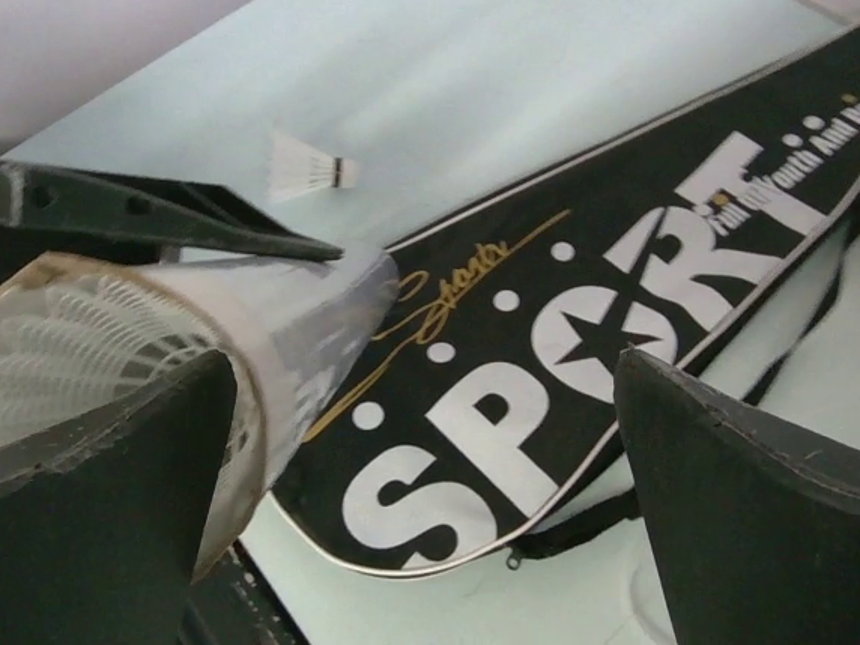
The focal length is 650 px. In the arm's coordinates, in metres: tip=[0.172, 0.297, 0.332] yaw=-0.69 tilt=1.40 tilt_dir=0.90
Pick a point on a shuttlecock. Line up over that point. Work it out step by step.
Shuttlecock: at (59, 352)
Going straight down, the gripper lands at: (479, 544)
Offset right in the picture ~ -0.071 m
Offset up in the picture ~ -0.005 m (as if seen from straight overhead; perspective puts the point's pixel above the landing spot)
Picture right, in the arm's axes = (cos(yaw), sin(yaw)) = (cos(-0.69), sin(-0.69)) = (0.771, -0.637)
Picture up, in the arm's axes = (-sin(yaw), cos(yaw)) = (0.637, 0.771)
Move = offset right * picture right + offset up * picture up = -0.071 * (0.771, -0.637) + (-0.005) * (0.637, 0.771) = (-0.058, 0.041) m
Target = tip + move = (0.172, 0.297) + (-0.058, 0.041) = (0.114, 0.338) m
Length of the move = sqrt((-0.058)**2 + 0.041**2) = 0.071 m
Lined up to begin with (within 0.02 m)? 0.071 >= 0.02, so no
